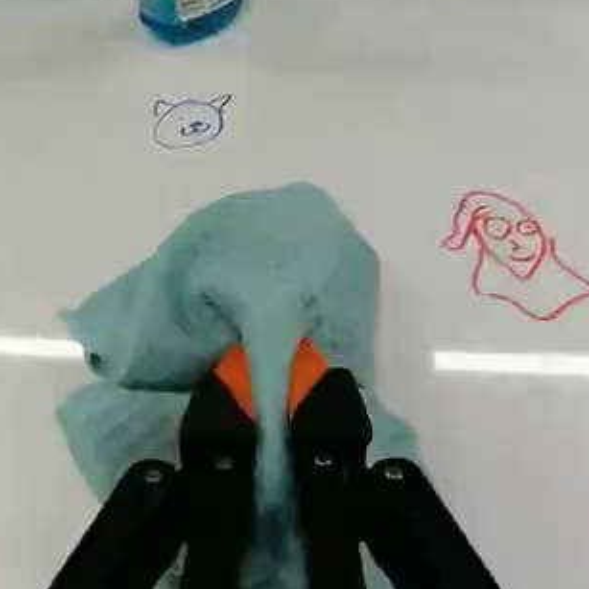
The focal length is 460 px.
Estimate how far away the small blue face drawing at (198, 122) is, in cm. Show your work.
Actual span ≈ 5.7 cm
Opposite edges: (153, 125), (224, 121)
Apparent span = √((224 − 153)² + (125 − 121)²) = 71 px
Distance = focal length × actual span ÷ apparent span = 460 × 5.7 ÷ 71 = 36.9 cm
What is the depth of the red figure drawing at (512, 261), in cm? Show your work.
Actual span ≈ 9.4 cm
Opposite edges: (455, 205), (564, 313)
Apparent span = √((564 − 455)² + (313 − 205)²) = 153 px
Distance = focal length × actual span ÷ apparent span = 460 × 9.4 ÷ 153 = 28.3 cm
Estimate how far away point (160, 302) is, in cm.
16.6
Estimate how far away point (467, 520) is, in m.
0.20
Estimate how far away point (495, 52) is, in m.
0.42
